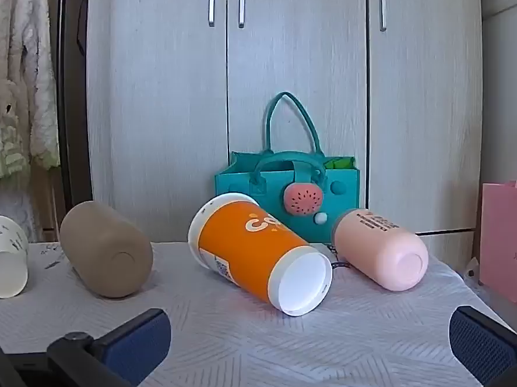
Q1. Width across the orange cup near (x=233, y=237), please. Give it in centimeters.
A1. It's about 6.8 cm across.

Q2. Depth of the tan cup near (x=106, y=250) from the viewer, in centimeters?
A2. Somewhere near 36.0 cm.

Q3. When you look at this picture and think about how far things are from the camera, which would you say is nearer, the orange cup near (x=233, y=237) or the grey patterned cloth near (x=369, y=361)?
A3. Closer: the grey patterned cloth

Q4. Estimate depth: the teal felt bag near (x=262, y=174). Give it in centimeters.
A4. About 85.8 cm from the camera.

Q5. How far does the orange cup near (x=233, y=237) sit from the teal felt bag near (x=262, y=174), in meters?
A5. 0.477 m

